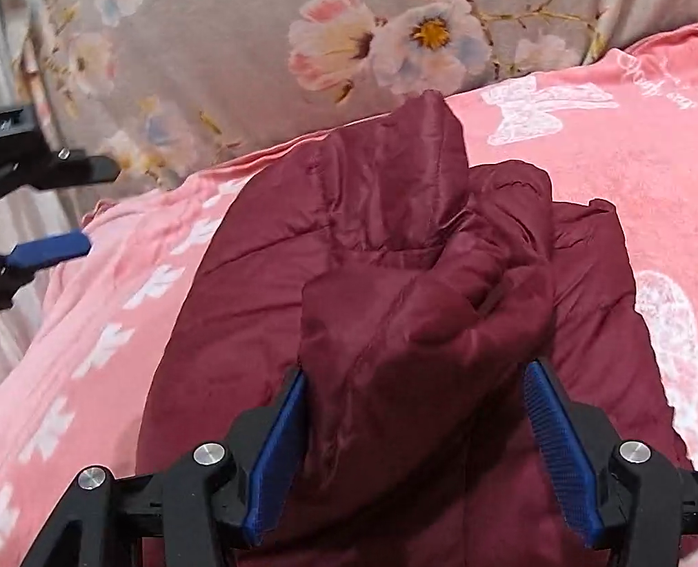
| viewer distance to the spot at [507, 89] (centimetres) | 66.2 |
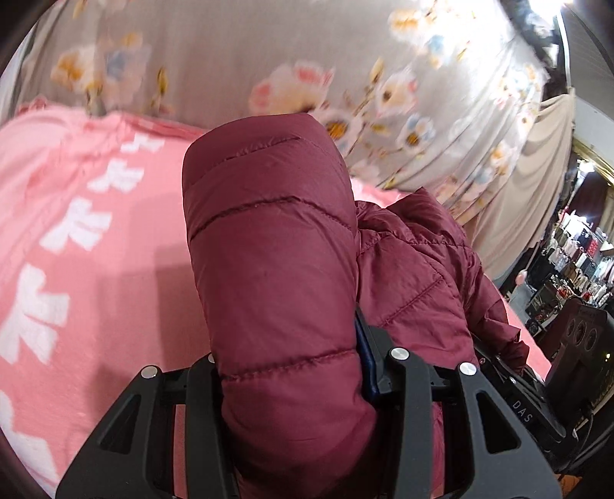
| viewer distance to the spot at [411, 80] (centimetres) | 51.5 |
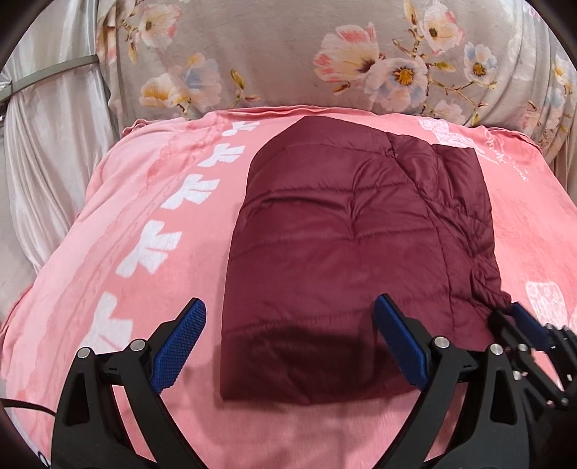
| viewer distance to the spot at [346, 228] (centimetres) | 15.2 |
